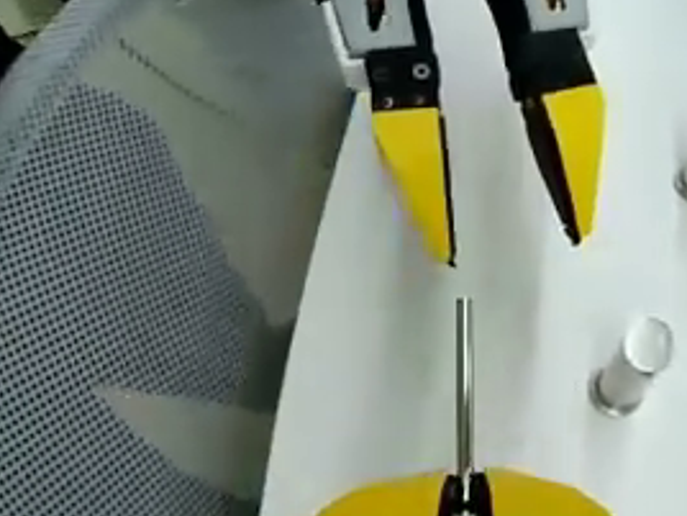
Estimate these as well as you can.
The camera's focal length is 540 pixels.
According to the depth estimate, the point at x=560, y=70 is 15.0cm from the camera.
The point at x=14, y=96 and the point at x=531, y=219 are 26.2cm apart.
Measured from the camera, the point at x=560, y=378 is 22.4cm away.
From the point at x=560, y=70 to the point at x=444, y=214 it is 5.8cm.
